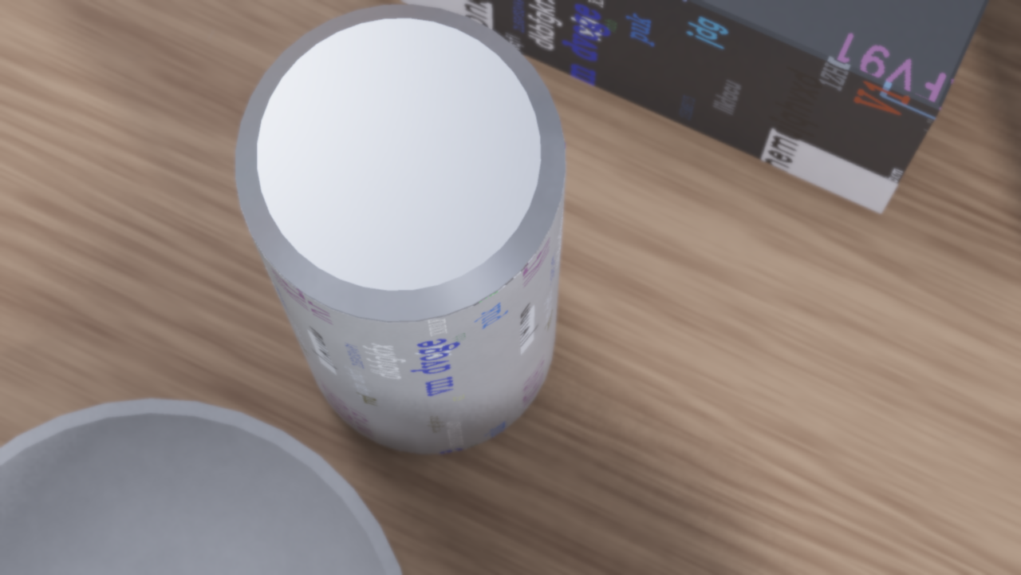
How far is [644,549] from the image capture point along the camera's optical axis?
1.573 feet

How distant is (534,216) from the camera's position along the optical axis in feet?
1.18

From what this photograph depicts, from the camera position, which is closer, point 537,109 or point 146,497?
point 537,109

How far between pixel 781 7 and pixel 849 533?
11.8 centimetres

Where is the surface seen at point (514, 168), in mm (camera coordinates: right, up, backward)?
(1, 19, -360)

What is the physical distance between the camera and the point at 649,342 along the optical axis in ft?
1.61

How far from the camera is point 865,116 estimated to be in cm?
44.6

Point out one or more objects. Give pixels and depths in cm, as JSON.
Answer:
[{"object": "can", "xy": [410, 220], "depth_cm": 35.8}]

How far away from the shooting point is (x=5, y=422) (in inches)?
19.16

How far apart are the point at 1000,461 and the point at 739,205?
0.257 feet

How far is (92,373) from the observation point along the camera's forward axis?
48.9 cm

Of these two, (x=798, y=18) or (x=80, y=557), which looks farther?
(x=80, y=557)

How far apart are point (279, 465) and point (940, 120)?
0.16 metres

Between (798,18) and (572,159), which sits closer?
(798,18)

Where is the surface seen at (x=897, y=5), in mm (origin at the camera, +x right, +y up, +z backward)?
(73, 53, -430)

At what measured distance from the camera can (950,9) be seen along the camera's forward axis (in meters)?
0.43

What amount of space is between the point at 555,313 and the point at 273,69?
0.343ft

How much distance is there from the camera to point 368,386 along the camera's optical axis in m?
0.42
